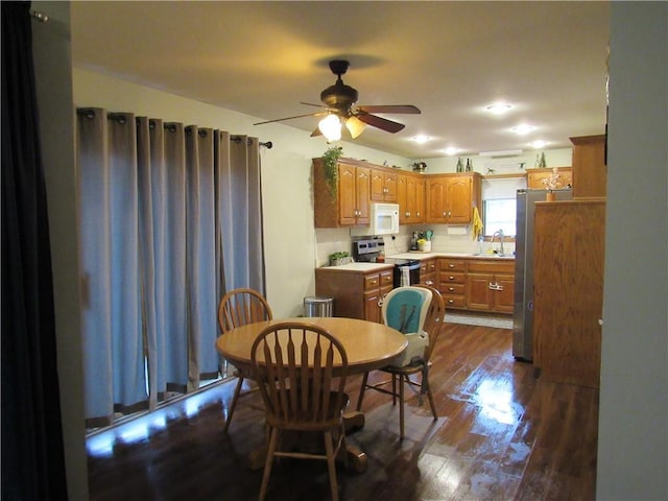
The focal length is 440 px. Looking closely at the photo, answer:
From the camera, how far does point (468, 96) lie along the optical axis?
354 cm

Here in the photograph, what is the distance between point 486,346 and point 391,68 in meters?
3.39

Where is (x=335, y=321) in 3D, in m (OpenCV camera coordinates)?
(0.01, 0.51, 3.12)

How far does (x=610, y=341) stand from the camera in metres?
1.36

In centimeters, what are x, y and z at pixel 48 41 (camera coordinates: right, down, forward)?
(-101, -74, 156)

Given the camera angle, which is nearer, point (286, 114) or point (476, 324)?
point (286, 114)

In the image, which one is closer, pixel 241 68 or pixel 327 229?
pixel 241 68

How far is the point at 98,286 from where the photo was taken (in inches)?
113

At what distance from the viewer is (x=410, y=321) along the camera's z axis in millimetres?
3105

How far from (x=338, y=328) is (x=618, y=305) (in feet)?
6.03

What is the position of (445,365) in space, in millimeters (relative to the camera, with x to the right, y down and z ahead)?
(1083, 1123, 4301)

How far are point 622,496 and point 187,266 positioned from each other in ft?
9.91

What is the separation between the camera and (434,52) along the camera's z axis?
2.61 meters

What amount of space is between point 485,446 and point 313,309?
2323 millimetres

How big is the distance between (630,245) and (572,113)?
3.36 metres

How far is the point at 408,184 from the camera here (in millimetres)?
6480

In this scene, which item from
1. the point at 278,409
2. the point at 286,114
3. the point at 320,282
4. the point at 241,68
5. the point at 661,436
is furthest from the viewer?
the point at 320,282

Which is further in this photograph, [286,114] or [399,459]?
[286,114]

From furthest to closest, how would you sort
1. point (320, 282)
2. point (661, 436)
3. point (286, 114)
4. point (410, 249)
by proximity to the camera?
point (410, 249) > point (320, 282) > point (286, 114) > point (661, 436)

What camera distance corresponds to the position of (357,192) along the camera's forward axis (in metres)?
5.18

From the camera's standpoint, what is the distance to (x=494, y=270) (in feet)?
20.3

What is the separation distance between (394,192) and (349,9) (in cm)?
405

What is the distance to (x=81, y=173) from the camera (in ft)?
9.29
